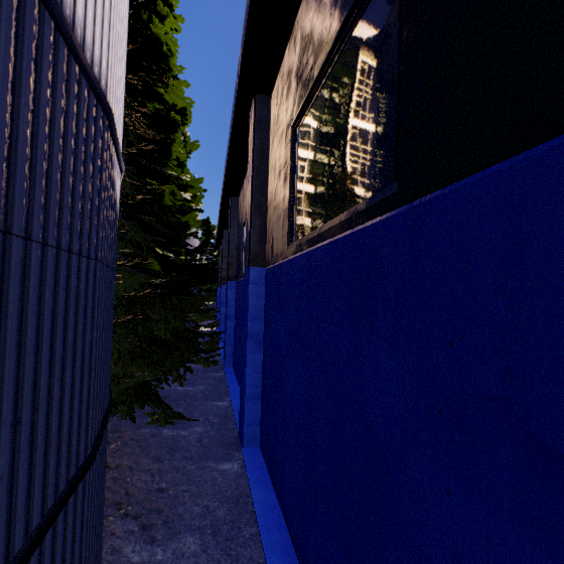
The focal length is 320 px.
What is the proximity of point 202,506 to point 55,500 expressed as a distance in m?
5.26

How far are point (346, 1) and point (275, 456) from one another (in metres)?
7.93

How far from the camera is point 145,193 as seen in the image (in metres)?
9.09

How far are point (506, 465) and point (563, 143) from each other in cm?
163

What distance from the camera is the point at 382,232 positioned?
121 inches

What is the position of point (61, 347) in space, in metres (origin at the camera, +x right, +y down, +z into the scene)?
(-1.49, 0.45, 2.10)

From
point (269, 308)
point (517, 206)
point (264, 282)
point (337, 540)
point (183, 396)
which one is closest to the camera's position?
point (517, 206)

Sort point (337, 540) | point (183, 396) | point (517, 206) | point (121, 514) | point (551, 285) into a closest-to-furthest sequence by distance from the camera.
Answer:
point (551, 285) → point (517, 206) → point (337, 540) → point (121, 514) → point (183, 396)

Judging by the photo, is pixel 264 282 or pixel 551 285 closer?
pixel 551 285

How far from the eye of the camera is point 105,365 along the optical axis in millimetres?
3509

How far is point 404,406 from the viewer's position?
262 centimetres

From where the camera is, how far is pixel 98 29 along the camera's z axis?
8.42ft

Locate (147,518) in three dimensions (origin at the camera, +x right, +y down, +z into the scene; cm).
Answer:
(-255, 447, 592)

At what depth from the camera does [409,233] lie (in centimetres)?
267

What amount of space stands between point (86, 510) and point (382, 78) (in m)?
5.01

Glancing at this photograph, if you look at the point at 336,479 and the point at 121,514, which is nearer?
the point at 336,479

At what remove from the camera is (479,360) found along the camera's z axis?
1945mm

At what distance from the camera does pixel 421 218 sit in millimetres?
2528

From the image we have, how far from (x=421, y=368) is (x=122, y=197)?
8.34 m

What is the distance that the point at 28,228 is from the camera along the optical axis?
5.43ft

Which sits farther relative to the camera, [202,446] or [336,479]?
[202,446]

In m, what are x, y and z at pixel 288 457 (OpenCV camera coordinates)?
(0.11, 3.25, 5.93)

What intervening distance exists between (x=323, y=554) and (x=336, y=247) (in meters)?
3.92
